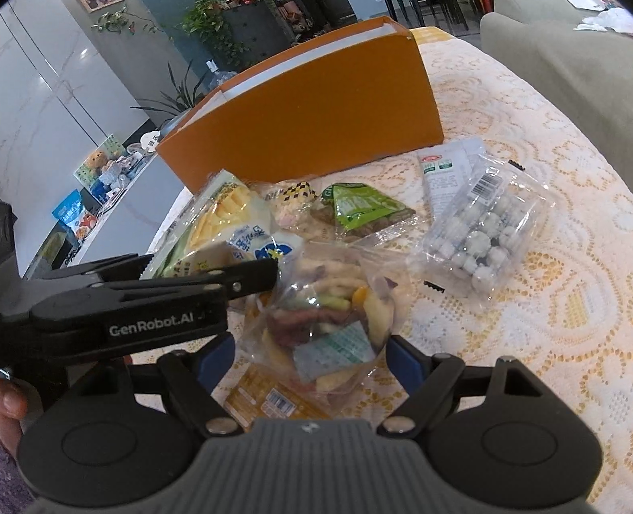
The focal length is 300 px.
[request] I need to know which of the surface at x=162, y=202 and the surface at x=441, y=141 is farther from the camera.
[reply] the surface at x=162, y=202
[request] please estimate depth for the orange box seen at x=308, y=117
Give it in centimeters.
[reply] 26.3 centimeters
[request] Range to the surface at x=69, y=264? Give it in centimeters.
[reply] 116.3 centimeters
